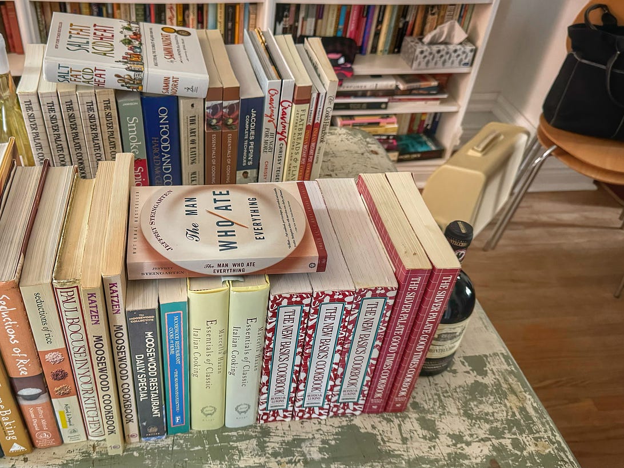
> What's the depth to the dark wine bottle at x=455, y=306?
(A) 3.051 m
(B) 1.860 m
(C) 1.134 m
(D) 5.006 m
C
